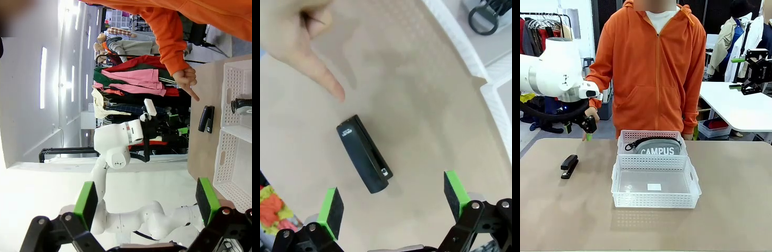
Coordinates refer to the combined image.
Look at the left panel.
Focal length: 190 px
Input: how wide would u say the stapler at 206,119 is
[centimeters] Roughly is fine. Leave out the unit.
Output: 6
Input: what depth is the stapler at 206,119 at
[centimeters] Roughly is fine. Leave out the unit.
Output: 78
